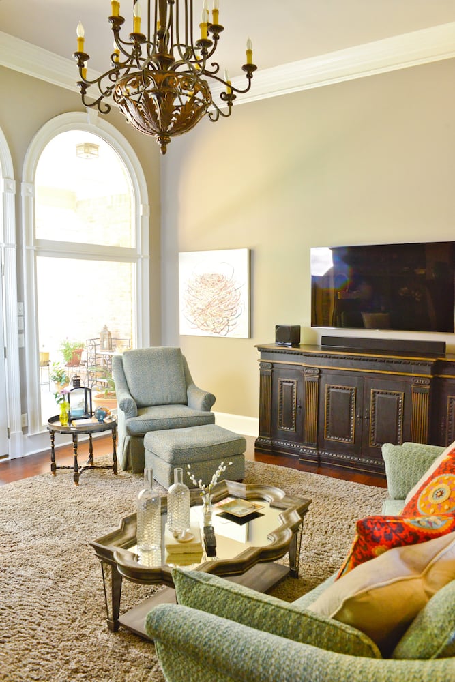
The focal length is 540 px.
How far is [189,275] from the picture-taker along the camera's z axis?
19.8 feet

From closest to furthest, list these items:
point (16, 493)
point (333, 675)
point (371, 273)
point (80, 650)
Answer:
point (333, 675)
point (80, 650)
point (16, 493)
point (371, 273)

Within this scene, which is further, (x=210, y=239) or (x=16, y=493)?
(x=210, y=239)

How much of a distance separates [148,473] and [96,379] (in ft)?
11.1

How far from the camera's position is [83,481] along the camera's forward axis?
166 inches

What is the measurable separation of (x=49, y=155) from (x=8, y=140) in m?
0.51

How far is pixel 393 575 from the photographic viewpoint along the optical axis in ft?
3.80

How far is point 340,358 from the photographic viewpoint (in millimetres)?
4547

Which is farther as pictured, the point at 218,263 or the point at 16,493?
the point at 218,263

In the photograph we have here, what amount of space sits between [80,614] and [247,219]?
4.08 m

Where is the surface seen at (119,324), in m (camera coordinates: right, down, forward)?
(-1.20, -0.19, 6.02)

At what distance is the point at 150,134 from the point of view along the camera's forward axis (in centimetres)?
282

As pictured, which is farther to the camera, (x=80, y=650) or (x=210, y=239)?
(x=210, y=239)

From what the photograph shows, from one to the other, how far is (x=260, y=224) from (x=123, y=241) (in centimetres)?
158

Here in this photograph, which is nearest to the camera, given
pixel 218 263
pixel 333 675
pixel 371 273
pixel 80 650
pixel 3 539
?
pixel 333 675

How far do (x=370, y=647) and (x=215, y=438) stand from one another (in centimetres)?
292

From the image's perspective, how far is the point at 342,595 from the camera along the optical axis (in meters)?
1.18

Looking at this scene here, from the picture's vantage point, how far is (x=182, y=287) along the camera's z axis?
6.12m

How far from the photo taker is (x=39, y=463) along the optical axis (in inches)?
185

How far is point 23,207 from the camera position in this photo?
15.8 feet

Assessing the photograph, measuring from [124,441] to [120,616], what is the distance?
81.5 inches

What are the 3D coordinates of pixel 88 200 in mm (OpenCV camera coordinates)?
(-1430, -1440, 5570)

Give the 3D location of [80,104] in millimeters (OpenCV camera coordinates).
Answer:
(-1455, -2341, 5355)
